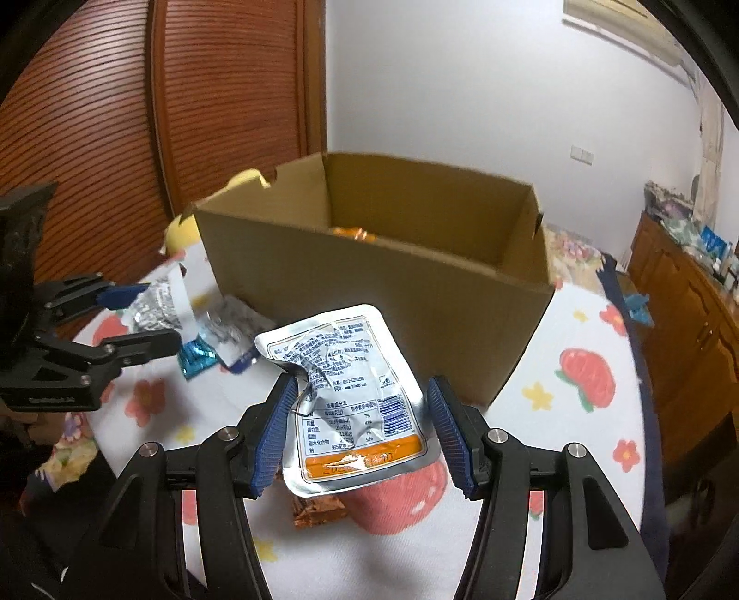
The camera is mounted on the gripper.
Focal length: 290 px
### Quick one: depth of the silver packet at [231, 323]? Give it in centimeters.
25.6cm.

### Would you say the silver pouch at [351, 393] lies more than 6cm from where the camera is?
Yes.

### What is the distance between the camera and the box at [370, 296]? Give it in centimeters.
18.4cm.

### Point [543, 165] closer than 80cm to the lens?
No.

### Along the viewing direction, how far away is the teal wrapper at [196, 360]? Give it in centimeters.
23.3cm.

### Distance from the silver packet at [231, 323] to the box at [370, 296]? Give it in centimeters.
15.2cm.

